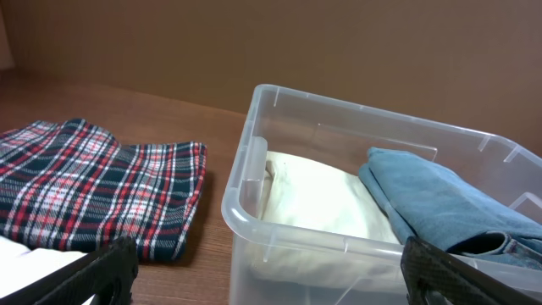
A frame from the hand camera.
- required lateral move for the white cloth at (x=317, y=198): right
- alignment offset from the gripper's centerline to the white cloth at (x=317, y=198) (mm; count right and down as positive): 52, 112
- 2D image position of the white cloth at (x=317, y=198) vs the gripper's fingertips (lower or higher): higher
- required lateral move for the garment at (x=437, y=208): right
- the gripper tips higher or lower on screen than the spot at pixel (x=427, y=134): lower
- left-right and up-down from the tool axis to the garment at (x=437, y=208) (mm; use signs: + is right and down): 170, 102
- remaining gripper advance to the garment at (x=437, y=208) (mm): 155
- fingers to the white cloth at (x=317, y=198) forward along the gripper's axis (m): 0.188
